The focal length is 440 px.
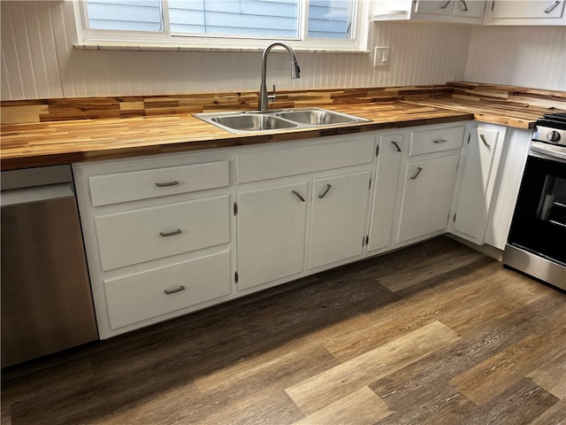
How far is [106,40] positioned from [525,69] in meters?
2.67

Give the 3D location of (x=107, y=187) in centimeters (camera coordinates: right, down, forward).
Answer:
(-65, -9, 161)

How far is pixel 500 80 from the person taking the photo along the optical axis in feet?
10.4

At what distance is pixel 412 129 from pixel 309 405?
5.03 feet

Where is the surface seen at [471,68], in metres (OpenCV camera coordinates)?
(1.45, -1.10, 3.35)

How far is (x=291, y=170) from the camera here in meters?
2.03

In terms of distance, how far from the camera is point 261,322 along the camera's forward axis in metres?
2.09

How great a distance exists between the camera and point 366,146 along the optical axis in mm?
2252

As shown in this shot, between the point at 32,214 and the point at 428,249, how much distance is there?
2.30 metres

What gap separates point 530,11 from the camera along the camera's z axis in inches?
105

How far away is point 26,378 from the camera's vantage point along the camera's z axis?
170 centimetres

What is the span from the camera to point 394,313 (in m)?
2.19

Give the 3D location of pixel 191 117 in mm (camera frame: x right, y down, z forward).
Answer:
(-461, -478, 2201)

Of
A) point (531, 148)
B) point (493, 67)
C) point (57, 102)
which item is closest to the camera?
point (57, 102)

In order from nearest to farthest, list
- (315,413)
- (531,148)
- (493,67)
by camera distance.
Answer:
(315,413)
(531,148)
(493,67)

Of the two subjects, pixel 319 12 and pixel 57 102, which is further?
pixel 319 12

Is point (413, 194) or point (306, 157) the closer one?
point (306, 157)

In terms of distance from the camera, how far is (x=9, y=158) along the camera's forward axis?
1417mm

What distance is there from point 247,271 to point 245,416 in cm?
69

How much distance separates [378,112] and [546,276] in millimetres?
1321

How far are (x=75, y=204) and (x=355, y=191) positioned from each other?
1.34 metres

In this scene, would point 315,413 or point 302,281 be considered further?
point 302,281

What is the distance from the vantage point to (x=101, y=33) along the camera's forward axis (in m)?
2.06
